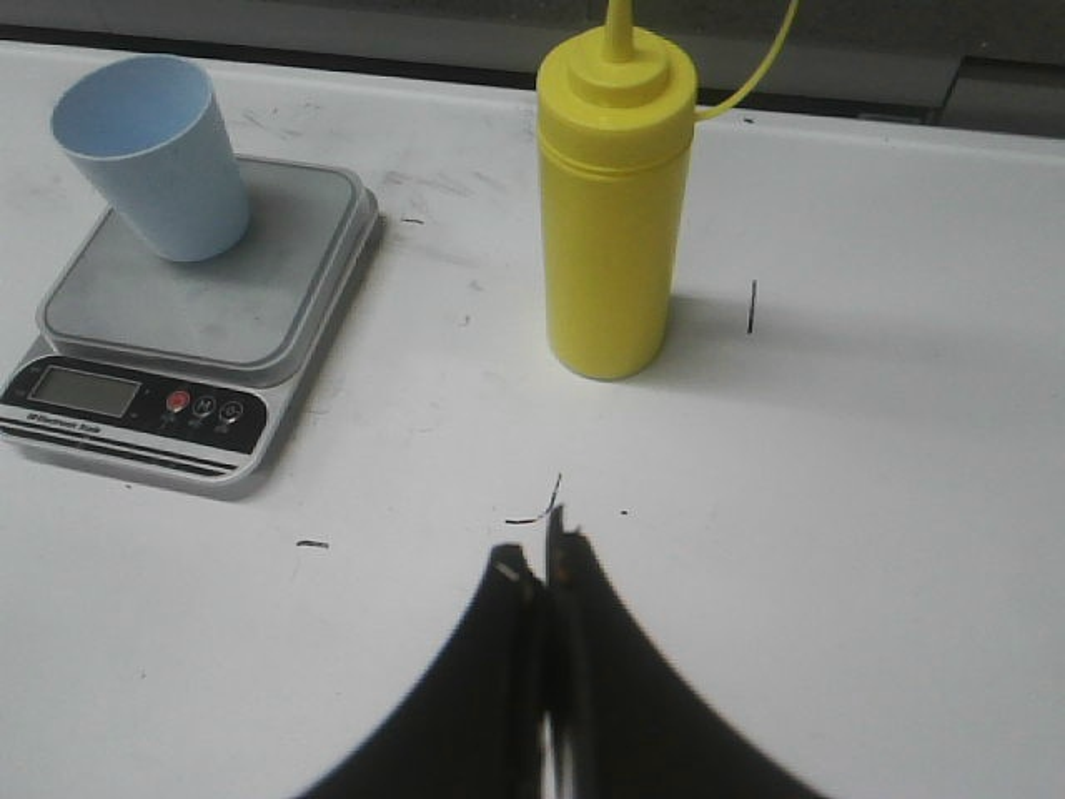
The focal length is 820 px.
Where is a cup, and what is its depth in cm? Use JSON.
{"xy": [142, 129], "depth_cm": 41.8}
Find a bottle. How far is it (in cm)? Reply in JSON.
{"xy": [616, 87], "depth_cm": 29.3}
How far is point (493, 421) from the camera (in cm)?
42.2
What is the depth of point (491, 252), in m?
0.487
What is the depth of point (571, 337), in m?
0.412
